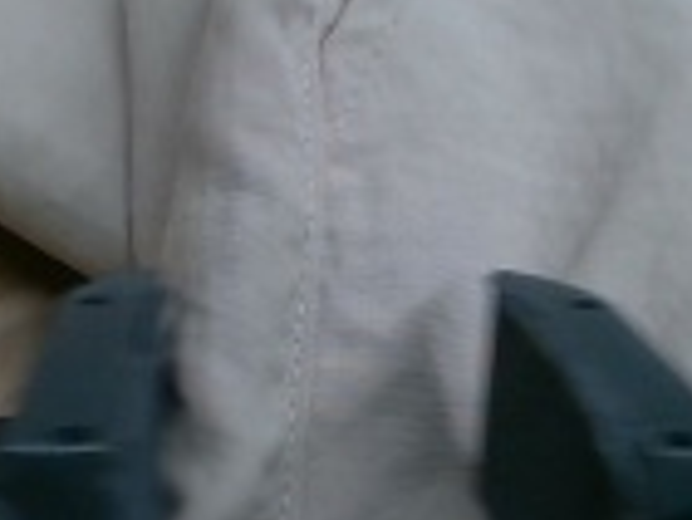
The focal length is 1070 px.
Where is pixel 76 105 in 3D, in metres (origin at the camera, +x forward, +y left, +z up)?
(0.135, 0.035, 0.020)

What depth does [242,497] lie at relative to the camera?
3.77 inches

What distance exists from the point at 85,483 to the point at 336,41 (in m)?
0.08

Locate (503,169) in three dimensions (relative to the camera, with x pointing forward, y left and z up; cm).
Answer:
(13.6, -1.9, 1.1)

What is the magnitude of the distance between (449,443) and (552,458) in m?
0.02

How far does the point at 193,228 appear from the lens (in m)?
0.11

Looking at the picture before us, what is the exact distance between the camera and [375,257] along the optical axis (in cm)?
11.8

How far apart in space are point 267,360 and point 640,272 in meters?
0.05

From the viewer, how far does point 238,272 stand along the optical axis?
0.351 feet

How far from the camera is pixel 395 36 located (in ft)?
0.46

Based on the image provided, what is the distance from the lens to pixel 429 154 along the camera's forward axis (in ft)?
0.43

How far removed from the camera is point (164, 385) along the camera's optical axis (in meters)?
0.10

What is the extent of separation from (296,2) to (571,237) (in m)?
0.04

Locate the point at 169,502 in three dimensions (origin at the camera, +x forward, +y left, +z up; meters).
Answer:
(0.093, 0.016, -0.022)

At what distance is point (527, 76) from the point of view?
0.484 ft

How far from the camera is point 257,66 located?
0.12 metres

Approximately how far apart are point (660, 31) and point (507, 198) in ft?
0.14
